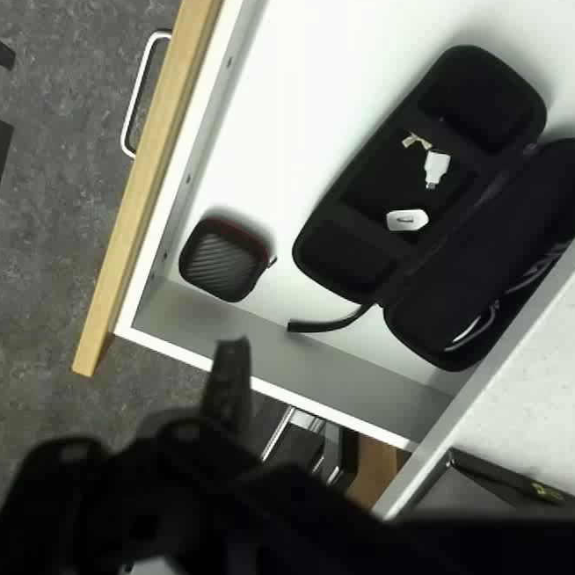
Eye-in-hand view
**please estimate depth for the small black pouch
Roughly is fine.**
About 595mm

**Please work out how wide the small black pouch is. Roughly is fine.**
About 75mm

